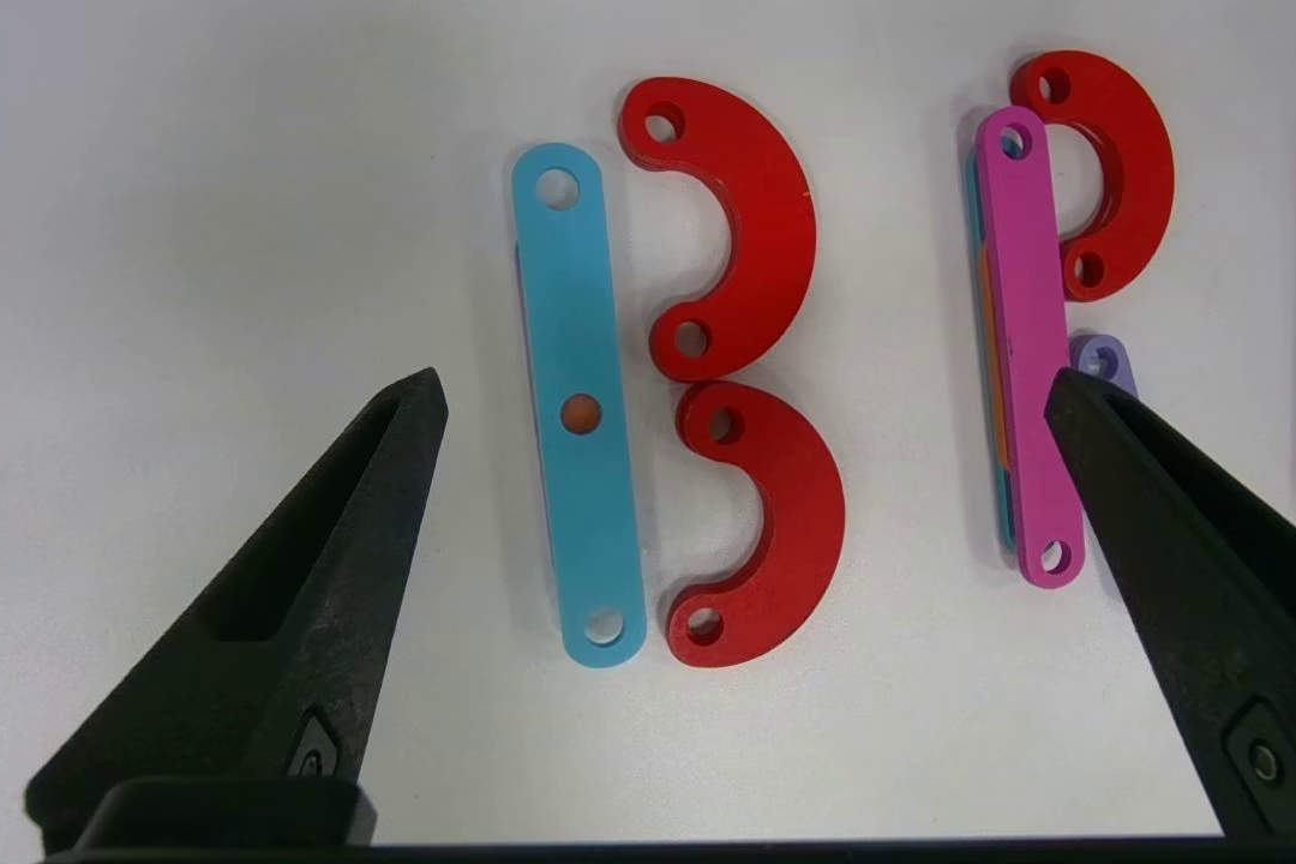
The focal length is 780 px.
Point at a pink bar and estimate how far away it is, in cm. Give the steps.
Position in the image: (1012, 175)
Opposite edges: (1007, 108), (1056, 586)
Size in pixels = √((1056 − 1007)² + (586 − 108)²) = 481 px
True size ≈ 13.0 cm
Depth = focal length × true size ÷ size in pixels = 780 × 13.0 ÷ 481 = 21.1 cm
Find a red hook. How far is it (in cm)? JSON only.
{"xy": [724, 148], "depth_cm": 18.6}
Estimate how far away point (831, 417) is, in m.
0.206
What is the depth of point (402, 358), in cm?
17.7
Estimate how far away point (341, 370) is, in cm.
17.3
